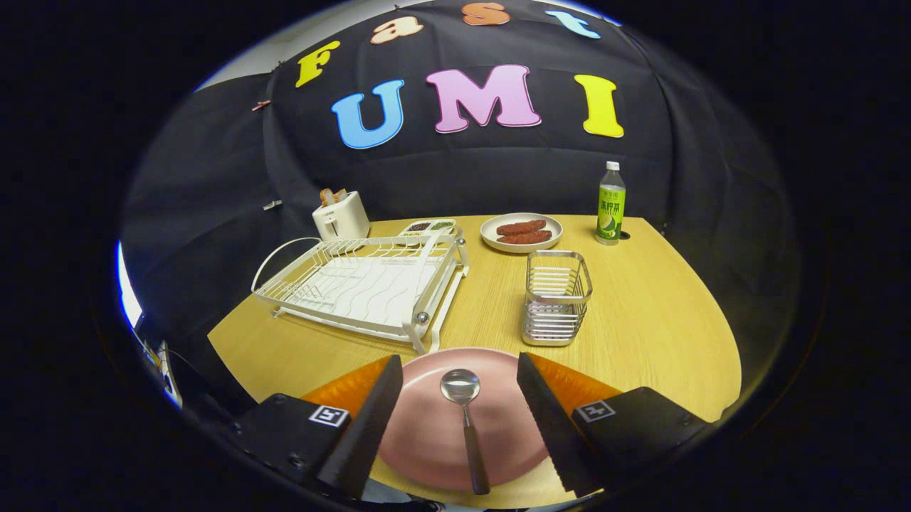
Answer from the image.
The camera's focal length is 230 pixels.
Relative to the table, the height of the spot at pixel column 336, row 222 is 111 mm.
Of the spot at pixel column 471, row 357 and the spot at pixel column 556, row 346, the spot at pixel column 556, row 346 is lower.
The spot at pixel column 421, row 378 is 17 mm above the table.
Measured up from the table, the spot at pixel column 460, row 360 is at 24 mm.
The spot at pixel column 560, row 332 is 22 mm above the table.
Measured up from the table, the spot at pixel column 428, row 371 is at 20 mm.
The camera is 267 mm above the table.
